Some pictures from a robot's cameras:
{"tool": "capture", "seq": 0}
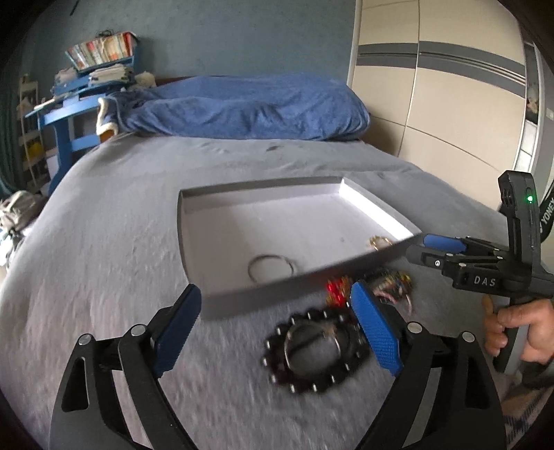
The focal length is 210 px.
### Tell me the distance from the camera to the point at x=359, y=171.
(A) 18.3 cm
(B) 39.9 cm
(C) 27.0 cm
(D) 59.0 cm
(D)

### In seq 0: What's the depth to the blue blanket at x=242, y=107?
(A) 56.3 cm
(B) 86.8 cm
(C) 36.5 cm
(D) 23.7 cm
(B)

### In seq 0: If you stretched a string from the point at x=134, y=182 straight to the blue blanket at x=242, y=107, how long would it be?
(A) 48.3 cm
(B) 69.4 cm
(B)

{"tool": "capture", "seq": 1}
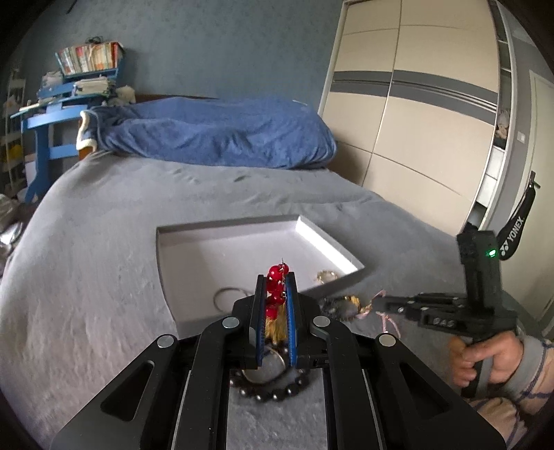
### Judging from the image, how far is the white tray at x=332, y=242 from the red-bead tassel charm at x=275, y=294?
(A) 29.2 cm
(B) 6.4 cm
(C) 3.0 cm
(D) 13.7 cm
(A)

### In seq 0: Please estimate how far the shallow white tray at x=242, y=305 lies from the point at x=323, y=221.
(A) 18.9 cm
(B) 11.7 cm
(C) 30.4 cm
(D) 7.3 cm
(A)

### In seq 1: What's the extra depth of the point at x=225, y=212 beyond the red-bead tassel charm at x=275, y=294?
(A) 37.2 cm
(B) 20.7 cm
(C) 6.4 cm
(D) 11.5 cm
(A)

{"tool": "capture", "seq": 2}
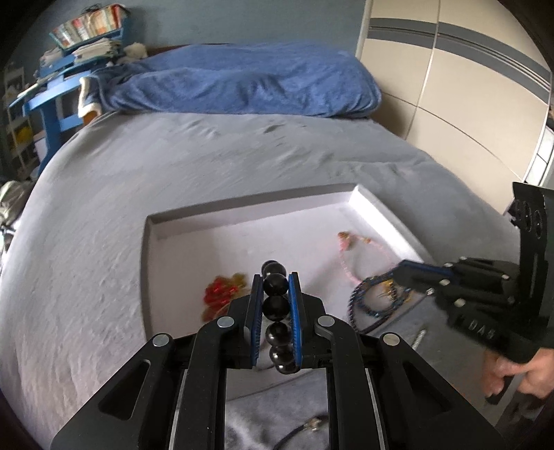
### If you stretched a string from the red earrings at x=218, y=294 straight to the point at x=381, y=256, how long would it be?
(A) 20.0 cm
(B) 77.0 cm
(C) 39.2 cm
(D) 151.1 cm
(A)

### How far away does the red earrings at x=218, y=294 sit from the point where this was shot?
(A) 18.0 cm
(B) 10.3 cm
(A)

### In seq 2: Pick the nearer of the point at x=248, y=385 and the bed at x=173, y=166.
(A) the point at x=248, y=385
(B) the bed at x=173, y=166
(A)

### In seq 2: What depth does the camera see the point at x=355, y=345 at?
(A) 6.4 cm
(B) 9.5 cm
(A)

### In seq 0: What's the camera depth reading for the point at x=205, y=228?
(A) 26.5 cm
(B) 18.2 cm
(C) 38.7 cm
(A)

